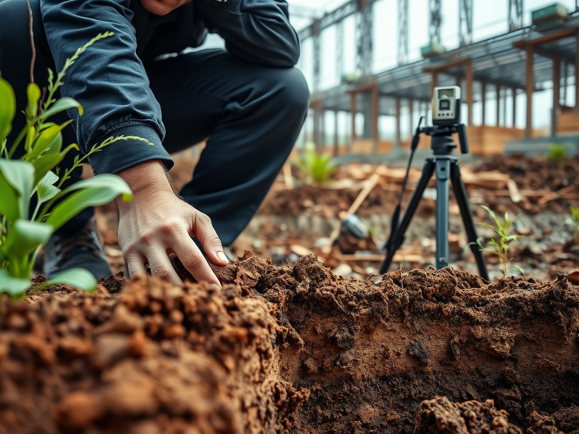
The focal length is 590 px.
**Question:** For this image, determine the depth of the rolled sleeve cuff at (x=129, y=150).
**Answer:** Roughly 34.7 inches.

